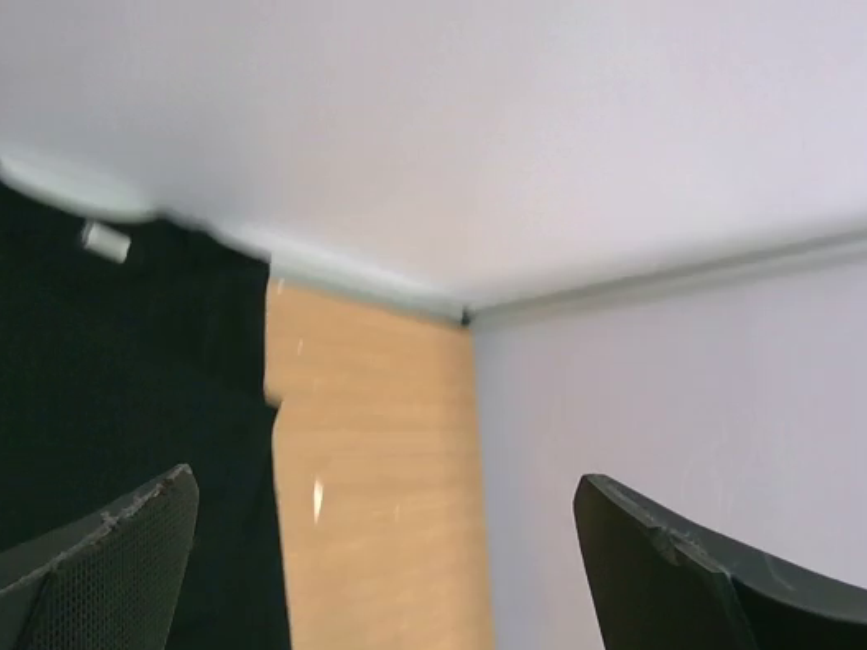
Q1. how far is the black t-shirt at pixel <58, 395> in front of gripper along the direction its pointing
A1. Only counting the approach direction, the black t-shirt at pixel <58, 395> is forward of the fingertip plane by 16.5 centimetres.

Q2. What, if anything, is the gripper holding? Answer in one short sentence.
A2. The gripper isn't holding anything.

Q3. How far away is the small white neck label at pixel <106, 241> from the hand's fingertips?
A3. The small white neck label at pixel <106, 241> is located 35.4 centimetres from the end effector's fingertips.

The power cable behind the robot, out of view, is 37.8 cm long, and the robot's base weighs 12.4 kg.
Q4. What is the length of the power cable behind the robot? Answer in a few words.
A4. 37.8 cm long

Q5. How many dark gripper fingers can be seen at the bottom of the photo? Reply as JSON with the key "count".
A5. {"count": 2}

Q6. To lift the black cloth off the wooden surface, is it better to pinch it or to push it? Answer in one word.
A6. Pinch

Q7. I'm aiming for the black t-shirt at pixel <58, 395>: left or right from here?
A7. For alignment with the black t-shirt at pixel <58, 395>, the direction of travel is left.

